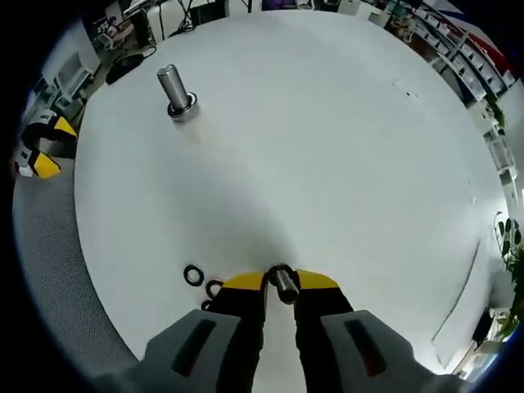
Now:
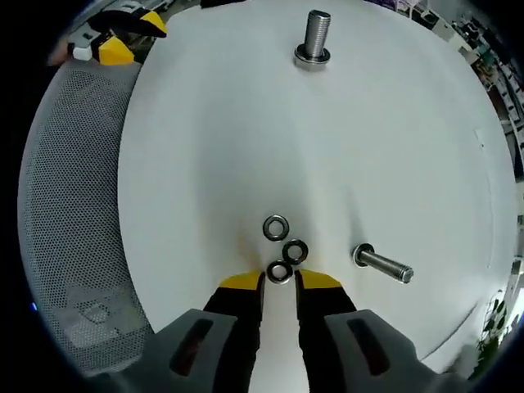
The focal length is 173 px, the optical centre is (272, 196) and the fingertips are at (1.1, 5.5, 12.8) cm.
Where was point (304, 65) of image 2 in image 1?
[180, 119]
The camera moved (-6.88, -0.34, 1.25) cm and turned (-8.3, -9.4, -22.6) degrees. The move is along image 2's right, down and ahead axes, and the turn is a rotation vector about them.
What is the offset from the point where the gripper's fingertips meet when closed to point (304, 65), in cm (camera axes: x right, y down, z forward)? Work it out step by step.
Match in image 1: (180, 119)
Lens distortion: too large to triangulate
Depth by eye ≈ 13.5 cm
Right of the camera ≈ 3.2 cm
Down from the camera ≈ -13.2 cm
From the fingertips = (right, down, depth) - fingertips = (3.2, -13.2, 13.5) - (1.1, 5.5, 12.8) = (2.1, -18.7, 0.7) cm
If I closed now, would that point be between the fingertips? no
